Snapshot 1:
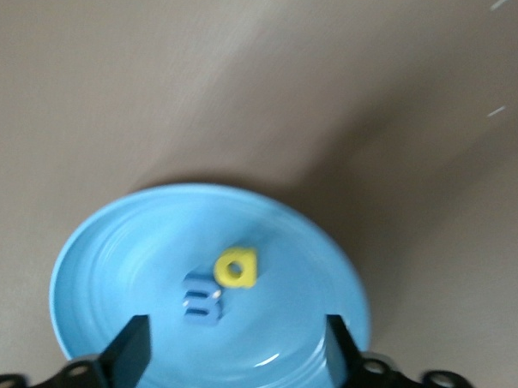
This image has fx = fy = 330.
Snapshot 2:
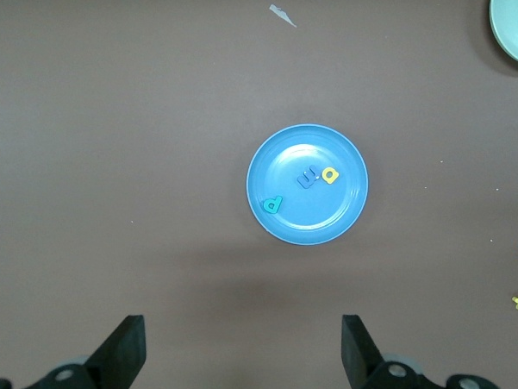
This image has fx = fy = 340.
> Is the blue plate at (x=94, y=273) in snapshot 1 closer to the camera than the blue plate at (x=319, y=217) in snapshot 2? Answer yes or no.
Yes
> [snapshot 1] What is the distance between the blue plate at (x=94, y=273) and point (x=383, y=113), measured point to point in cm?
19.8 centimetres
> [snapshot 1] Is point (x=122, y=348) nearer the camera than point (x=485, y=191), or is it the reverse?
Point (x=122, y=348)
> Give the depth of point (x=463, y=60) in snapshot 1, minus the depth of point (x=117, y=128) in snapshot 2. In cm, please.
-40.5 centimetres
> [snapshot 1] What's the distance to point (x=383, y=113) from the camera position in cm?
17.5 centimetres
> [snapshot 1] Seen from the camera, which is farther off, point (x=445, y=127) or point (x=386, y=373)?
Point (x=445, y=127)
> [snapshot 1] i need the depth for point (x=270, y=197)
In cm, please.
19.5 centimetres
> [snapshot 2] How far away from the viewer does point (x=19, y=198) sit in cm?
58.5 centimetres
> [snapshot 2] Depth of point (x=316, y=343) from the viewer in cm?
58.8 centimetres
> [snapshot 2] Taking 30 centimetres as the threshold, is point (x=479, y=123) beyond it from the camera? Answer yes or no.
Yes
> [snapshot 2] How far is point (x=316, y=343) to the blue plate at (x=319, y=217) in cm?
22.9 centimetres
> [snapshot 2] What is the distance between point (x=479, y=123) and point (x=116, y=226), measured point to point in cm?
64.2 centimetres
